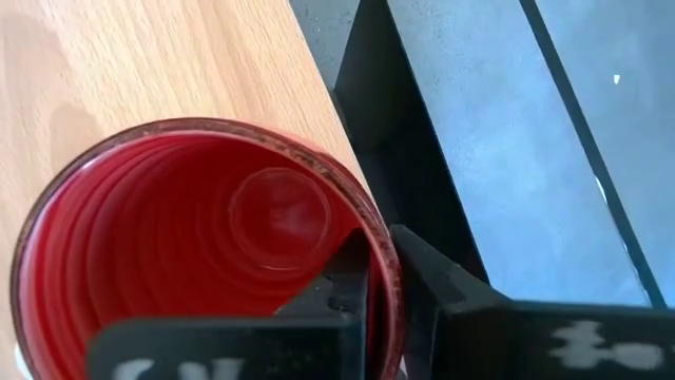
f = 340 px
The depth of the surface at [232, 297] exceeds that of the surface at [81, 263] by 31 mm.
The actual distance between the surface at [502, 78] and the surface at [522, 232] is close to 504 mm.
Looking through the camera, the surface at [534, 208] is about 1113 mm away.
